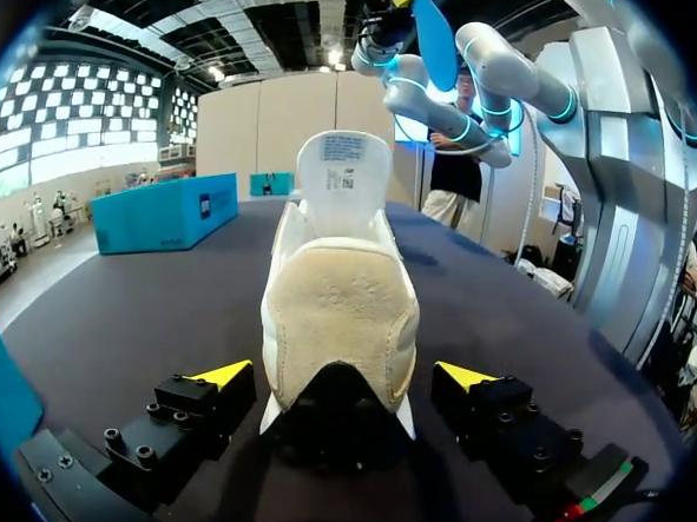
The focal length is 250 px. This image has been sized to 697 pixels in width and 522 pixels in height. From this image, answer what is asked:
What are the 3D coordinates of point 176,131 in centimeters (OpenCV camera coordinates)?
(-406.9, -315.0, 429.5)

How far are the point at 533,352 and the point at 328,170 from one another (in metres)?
0.26

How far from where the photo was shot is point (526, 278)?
0.37 meters

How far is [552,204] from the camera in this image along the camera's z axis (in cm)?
212.5

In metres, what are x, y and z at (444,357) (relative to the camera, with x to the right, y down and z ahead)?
(0.085, 0.084, 0.197)

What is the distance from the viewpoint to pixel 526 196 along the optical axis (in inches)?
85.55

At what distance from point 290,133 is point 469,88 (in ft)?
5.33

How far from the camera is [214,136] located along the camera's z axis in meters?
2.15

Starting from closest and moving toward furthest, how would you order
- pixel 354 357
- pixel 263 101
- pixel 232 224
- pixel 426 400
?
1. pixel 354 357
2. pixel 426 400
3. pixel 232 224
4. pixel 263 101

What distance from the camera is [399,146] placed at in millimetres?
2064

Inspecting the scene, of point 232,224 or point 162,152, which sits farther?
point 162,152

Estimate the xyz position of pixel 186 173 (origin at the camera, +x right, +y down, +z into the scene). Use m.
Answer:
(-2.573, -1.428, 3.212)

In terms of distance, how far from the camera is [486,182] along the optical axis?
2159 millimetres

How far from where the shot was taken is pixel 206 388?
0.06m

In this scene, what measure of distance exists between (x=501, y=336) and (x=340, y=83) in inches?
95.29

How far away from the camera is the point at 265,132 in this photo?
2125 millimetres

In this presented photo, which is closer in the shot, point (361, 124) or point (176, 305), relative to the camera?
point (176, 305)

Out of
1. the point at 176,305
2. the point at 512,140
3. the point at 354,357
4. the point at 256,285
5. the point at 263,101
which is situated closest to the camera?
the point at 354,357

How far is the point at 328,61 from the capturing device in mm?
4501

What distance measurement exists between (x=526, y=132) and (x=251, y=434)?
10.150 ft

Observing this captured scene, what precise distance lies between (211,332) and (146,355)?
74 mm

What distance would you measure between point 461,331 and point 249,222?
1.952ft

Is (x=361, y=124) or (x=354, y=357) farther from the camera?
(x=361, y=124)
